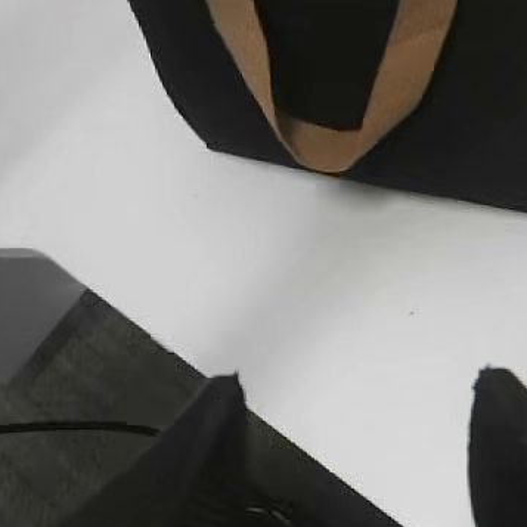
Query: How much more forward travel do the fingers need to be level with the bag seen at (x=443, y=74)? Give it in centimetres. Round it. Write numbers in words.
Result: twenty-four centimetres
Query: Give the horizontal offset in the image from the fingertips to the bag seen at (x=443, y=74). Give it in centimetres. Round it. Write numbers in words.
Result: right by four centimetres
